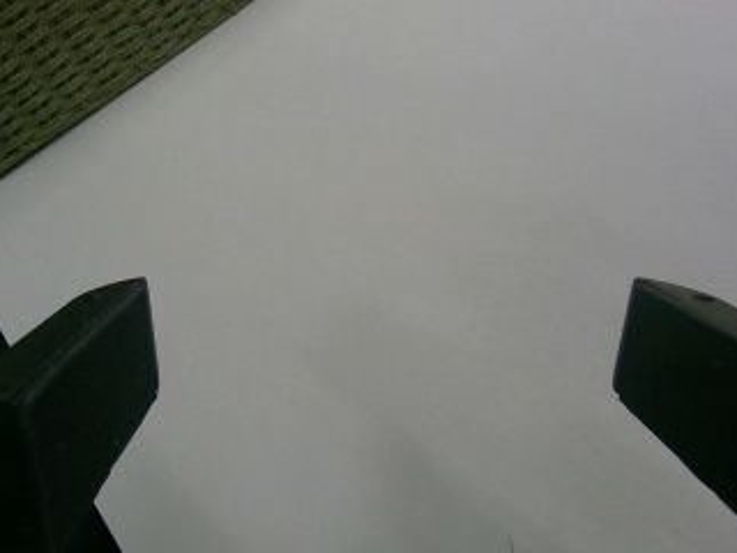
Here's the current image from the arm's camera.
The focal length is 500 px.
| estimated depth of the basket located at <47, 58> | 34.5 cm |
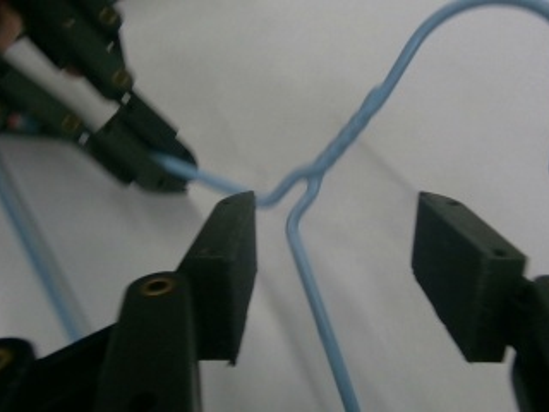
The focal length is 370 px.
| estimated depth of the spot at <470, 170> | 18.0 cm |
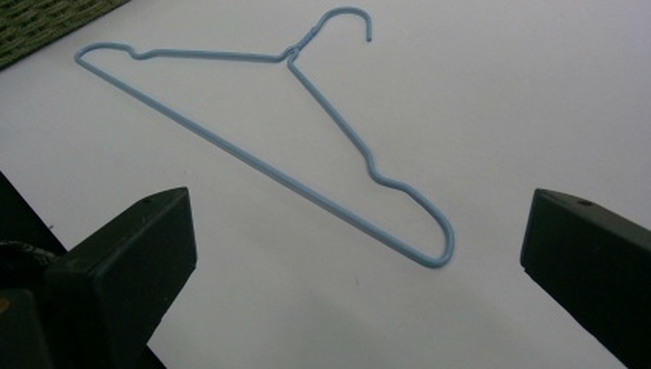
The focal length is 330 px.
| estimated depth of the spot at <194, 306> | 19.6 cm |
